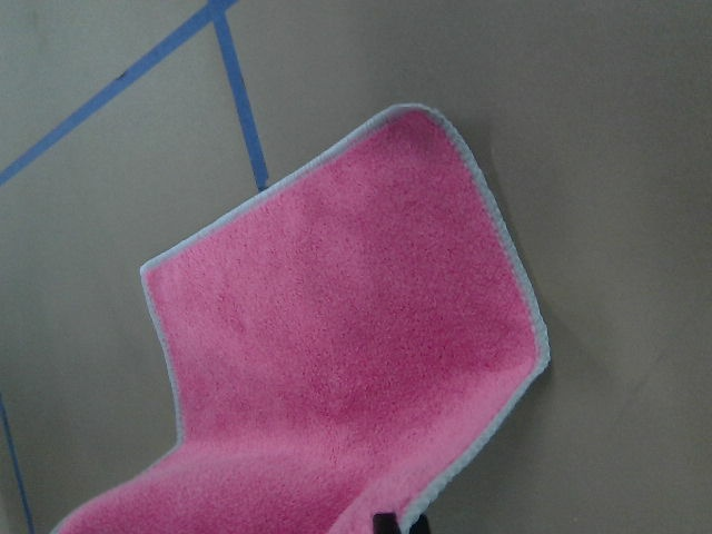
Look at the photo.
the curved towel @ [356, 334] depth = 10.3 inches.
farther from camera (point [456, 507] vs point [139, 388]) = Point [139, 388].
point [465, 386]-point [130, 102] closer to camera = Point [465, 386].
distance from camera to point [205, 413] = 12.9 inches.
